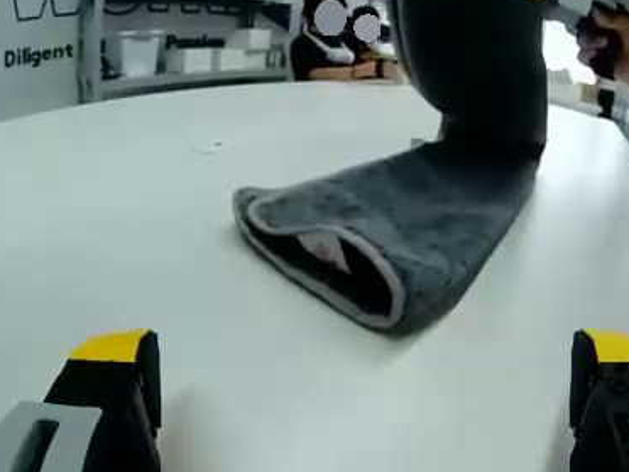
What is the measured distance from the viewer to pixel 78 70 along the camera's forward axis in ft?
6.167

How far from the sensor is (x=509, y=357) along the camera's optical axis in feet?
0.517

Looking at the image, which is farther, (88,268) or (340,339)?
(88,268)

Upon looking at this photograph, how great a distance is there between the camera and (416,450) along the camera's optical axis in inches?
4.66

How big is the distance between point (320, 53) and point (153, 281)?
1.614 metres

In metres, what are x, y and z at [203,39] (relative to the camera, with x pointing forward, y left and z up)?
(2.514, 0.957, 1.540)

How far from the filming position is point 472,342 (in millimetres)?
170

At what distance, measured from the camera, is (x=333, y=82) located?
1376mm

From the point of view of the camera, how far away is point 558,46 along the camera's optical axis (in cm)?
421.4

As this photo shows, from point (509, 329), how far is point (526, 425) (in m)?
0.066

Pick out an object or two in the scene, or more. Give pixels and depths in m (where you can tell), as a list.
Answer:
- grey towel (399, 217)
- white table (70, 214): 0.265 m

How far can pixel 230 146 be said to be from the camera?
465 millimetres

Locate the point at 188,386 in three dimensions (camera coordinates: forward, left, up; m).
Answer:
(0.143, 0.057, -0.068)

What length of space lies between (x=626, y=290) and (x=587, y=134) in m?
0.909

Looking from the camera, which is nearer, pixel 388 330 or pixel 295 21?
pixel 388 330

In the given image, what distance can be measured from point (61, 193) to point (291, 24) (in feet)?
8.527

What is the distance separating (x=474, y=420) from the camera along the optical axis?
12.8 cm

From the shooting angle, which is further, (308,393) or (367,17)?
(367,17)
